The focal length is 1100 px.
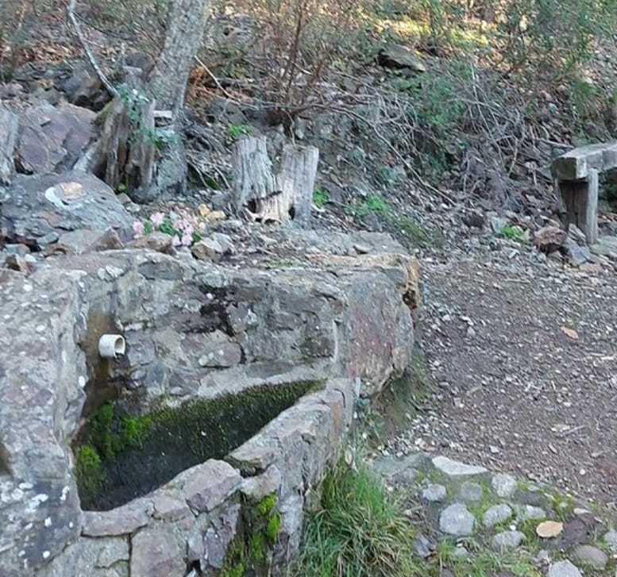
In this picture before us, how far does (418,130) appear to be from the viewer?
7.62 m

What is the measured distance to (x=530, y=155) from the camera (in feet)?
25.8

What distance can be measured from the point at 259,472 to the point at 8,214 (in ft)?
5.96

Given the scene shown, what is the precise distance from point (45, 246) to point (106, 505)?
1.12 metres

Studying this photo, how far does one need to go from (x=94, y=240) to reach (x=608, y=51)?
5998mm

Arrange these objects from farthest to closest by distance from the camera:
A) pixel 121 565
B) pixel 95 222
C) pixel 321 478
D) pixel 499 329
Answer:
1. pixel 499 329
2. pixel 95 222
3. pixel 321 478
4. pixel 121 565

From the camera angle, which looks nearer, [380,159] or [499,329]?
[499,329]

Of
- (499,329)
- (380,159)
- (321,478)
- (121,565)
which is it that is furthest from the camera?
(380,159)

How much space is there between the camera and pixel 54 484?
3.12 meters

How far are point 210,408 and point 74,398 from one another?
56 centimetres

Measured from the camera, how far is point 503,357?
18.0 ft

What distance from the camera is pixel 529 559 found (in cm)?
392

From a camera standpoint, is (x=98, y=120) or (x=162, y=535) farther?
(x=98, y=120)

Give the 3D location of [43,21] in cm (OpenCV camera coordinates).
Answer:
(-162, -165, 689)

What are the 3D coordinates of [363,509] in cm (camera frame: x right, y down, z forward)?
(19, 74, 380)

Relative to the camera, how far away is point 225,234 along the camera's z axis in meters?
5.12

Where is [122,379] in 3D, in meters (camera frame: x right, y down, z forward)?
(-0.68, 0.33, 4.27)

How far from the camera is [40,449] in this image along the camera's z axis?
3235 millimetres

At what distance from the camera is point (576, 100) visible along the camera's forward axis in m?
8.25

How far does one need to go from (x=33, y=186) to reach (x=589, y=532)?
2741 mm

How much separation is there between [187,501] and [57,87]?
393 centimetres

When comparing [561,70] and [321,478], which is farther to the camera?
[561,70]

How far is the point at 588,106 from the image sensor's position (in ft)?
27.4
